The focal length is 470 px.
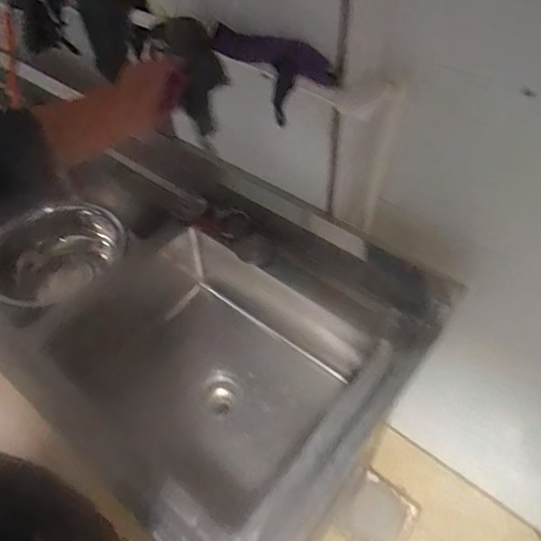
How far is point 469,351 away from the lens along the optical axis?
4.143ft

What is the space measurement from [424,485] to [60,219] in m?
1.319

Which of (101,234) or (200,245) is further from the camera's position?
(101,234)

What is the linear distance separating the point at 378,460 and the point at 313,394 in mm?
642

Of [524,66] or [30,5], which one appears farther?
[30,5]

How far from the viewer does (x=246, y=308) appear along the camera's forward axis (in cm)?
114.4

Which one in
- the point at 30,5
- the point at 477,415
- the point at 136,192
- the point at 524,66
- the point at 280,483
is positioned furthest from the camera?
the point at 477,415

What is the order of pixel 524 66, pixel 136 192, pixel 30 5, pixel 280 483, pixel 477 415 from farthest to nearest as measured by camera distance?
pixel 477 415
pixel 136 192
pixel 30 5
pixel 280 483
pixel 524 66

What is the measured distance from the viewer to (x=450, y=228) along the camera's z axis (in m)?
1.047

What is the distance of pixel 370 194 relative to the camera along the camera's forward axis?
0.813m

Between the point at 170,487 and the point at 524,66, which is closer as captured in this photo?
the point at 524,66

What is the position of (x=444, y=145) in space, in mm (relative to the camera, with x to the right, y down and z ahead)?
(326, -234, 883)

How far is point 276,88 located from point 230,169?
30.8 centimetres

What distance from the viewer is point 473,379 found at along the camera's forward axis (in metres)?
1.300

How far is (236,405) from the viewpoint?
3.389ft

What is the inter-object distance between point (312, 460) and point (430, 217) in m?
0.605

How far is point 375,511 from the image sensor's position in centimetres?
142.0

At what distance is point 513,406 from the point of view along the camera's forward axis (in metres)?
1.247

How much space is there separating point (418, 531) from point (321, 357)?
728 millimetres

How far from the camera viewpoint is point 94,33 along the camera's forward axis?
3.149ft

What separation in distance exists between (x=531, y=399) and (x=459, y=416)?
238 mm

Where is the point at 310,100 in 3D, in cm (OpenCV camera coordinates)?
(6.1, -26.3, 72.5)

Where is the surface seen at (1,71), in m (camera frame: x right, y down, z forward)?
(-0.830, -0.612, 1.446)
